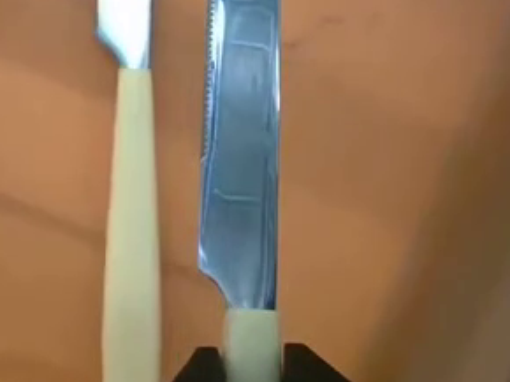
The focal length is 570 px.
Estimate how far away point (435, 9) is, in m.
0.19
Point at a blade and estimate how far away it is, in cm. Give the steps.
Pixel: (243, 27)
Opposite edges: (204, 131), (278, 132)
Size in the image = √((278 − 204)² + (132 − 131)²) = 74 px
Real size ≈ 1.4 cm
Distance from the camera = focal length × real size ÷ size in the image = 570 × 1.4 ÷ 74 = 10.8 cm
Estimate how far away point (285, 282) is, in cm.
20.7
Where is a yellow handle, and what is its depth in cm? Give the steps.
Pixel: (131, 298)
Opposite edges: (106, 242), (159, 242)
Size in the image = 159 − 106 = 53 px
Real size ≈ 1.7 cm
Distance from the camera = focal length × real size ÷ size in the image = 570 × 1.7 ÷ 53 = 18.3 cm
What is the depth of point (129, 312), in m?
0.19
